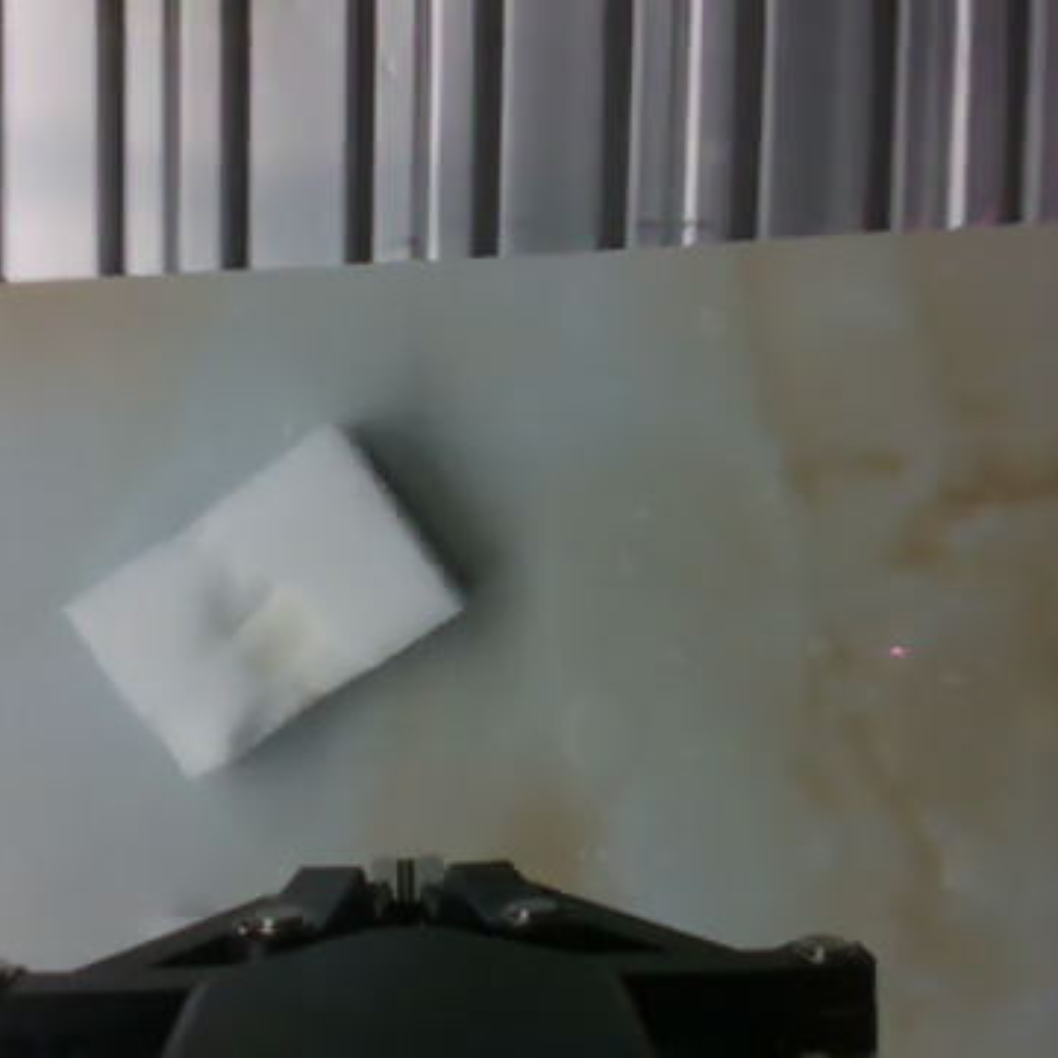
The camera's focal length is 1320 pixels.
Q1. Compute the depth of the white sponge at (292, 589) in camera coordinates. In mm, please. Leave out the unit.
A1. 398

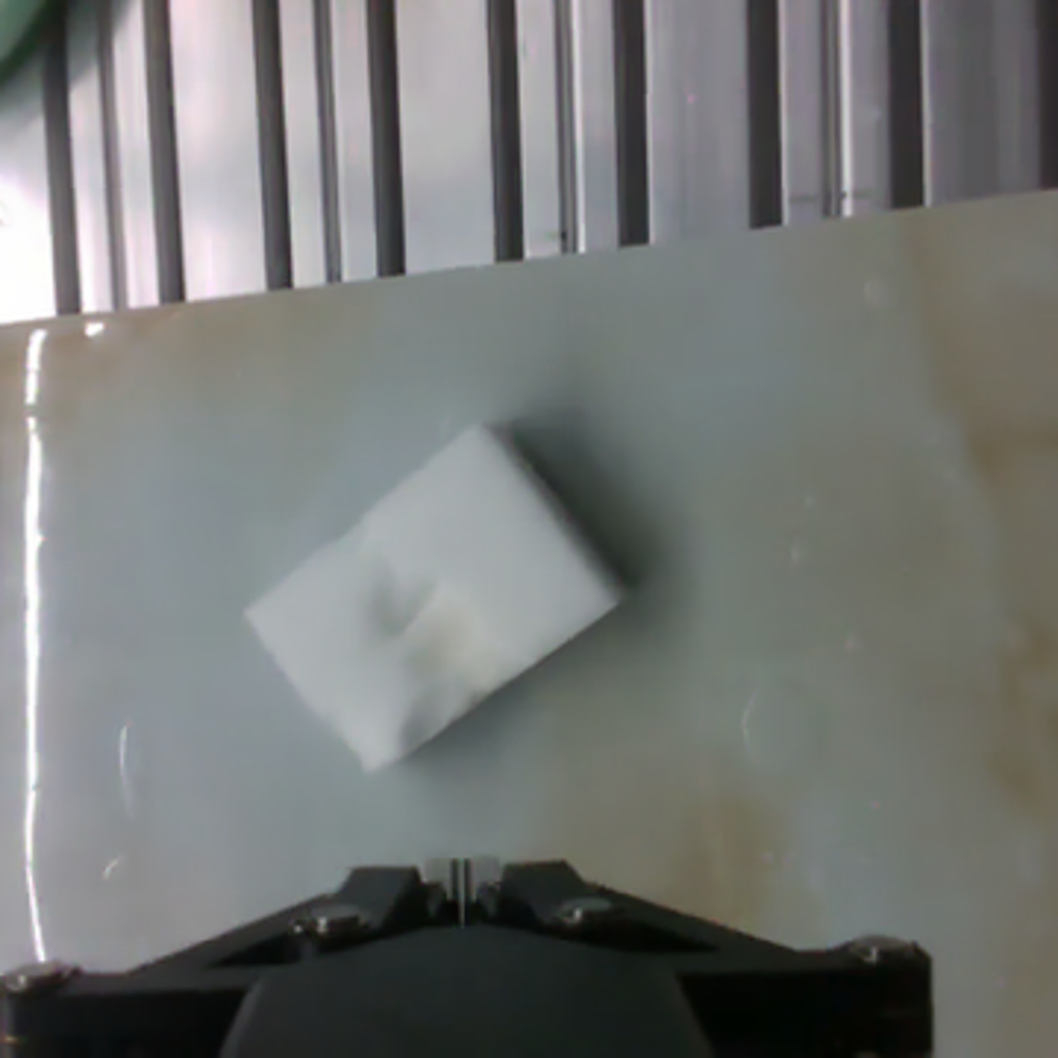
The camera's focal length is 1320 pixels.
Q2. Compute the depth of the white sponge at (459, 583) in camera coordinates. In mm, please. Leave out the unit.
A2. 403

